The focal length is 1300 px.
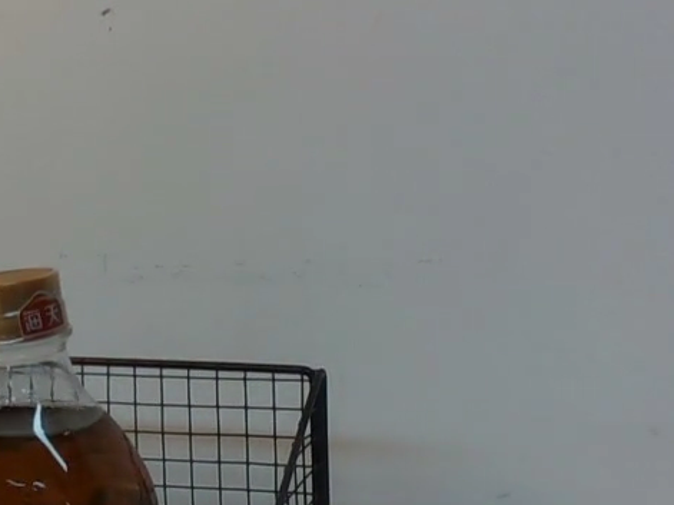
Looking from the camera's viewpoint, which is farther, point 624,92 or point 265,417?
point 265,417

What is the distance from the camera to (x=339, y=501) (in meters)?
0.631

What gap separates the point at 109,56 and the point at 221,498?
22.3 centimetres

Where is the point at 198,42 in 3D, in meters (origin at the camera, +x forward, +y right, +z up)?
(0.608, -0.065, 0.098)

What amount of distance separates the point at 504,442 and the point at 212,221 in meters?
0.170

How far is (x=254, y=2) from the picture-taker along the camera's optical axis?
23.61 inches

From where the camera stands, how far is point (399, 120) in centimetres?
59.5

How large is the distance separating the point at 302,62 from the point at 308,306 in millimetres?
114

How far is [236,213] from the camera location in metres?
0.617

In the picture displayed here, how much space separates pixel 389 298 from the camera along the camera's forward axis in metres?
0.610

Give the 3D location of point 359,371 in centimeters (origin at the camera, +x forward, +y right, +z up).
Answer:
(61.8, 1.1, -5.6)

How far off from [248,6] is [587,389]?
231 millimetres

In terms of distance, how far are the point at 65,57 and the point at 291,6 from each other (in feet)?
0.373

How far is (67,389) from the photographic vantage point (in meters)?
0.447

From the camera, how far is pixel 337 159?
0.604 m

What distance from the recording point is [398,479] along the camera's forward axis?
24.55 inches

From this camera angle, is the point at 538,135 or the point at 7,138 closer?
the point at 538,135

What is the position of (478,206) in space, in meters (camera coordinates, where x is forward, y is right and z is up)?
(0.595, 0.062, 0.020)

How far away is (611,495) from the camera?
0.606 meters

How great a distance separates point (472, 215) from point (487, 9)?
0.089 meters
